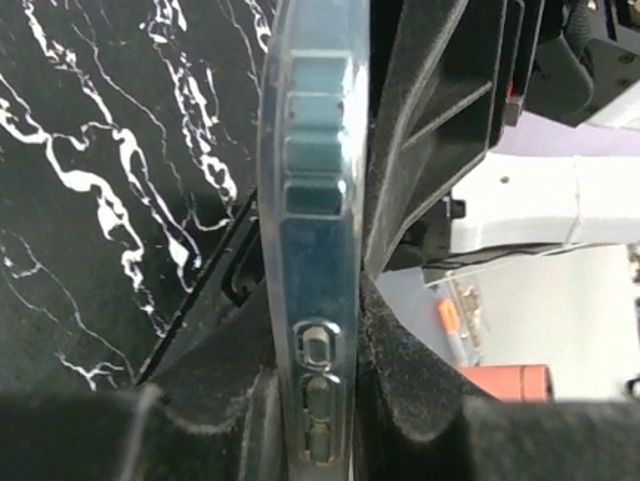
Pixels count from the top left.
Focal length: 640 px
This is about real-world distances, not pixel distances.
(1) How much is the distance from pixel 30,241 to pixel 419,385?
Solution: That's roughly 284 mm.
(2) the depth at pixel 315,230?
Solution: It's roughly 68 mm from the lens.
(3) How far is pixel 346,357 to pixel 237,385?
Solution: About 14 mm.
(4) Determine whether pixel 237,385 is positioned at a distance of less than 50 mm from the camera. Answer yes or no.
Solution: No.
(5) From this vantage point, how far off is pixel 30,241?
Solution: 318 mm, roughly.
(6) Is pixel 136,194 less than 900 mm from the camera? Answer yes or no.
Solution: Yes.
(7) Give the depth of pixel 419,385 relative to the camera.
Solution: Around 81 mm.
(8) Please determine how far apart pixel 136,194 and pixel 315,230 are.
Solution: They're about 339 mm apart.
